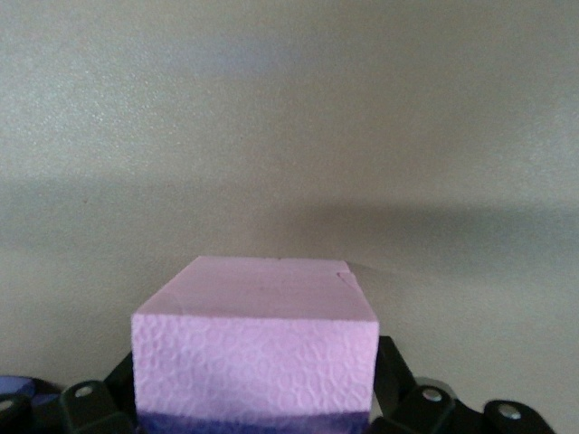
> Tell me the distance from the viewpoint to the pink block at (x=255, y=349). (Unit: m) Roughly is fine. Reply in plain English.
Relative to the camera, the pink block at (x=255, y=349) sits at a depth of 0.09 m.
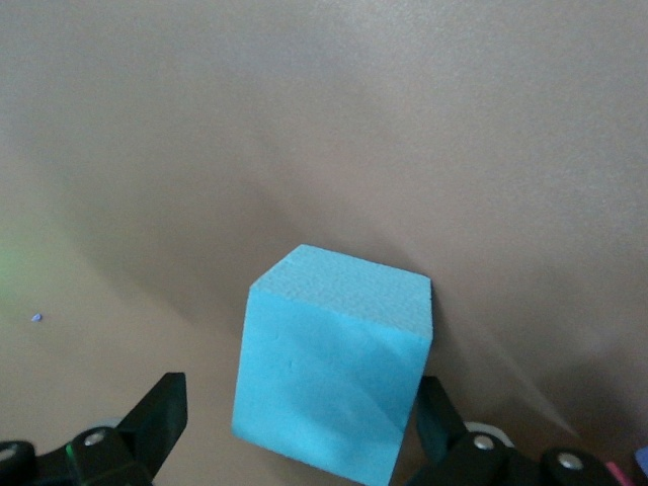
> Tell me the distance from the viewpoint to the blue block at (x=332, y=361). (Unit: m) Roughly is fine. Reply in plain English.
Relative to the camera, the blue block at (x=332, y=361) sits at a depth of 0.12 m.
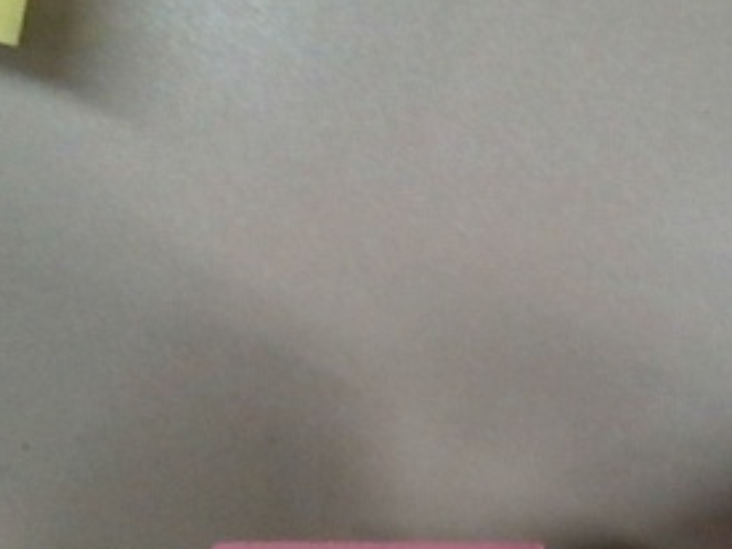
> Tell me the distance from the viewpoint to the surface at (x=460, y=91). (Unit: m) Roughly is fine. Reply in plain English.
Relative to the camera, the surface at (x=460, y=91) sits at a depth of 0.23 m.
